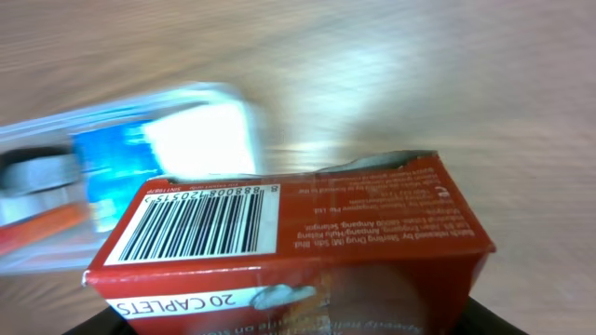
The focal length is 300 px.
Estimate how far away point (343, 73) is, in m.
0.295
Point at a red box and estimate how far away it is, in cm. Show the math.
Position in the image: (340, 250)
Edge pixels: (104, 245), (489, 241)
Span in pixels = √((489 − 104)² + (245 − 241)²) = 385 px
True span ≈ 7.2 cm
Distance = focal length × true span ÷ span in pixels = 300 × 7.2 ÷ 385 = 5.6 cm
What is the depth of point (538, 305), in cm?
28.8
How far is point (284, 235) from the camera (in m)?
0.057
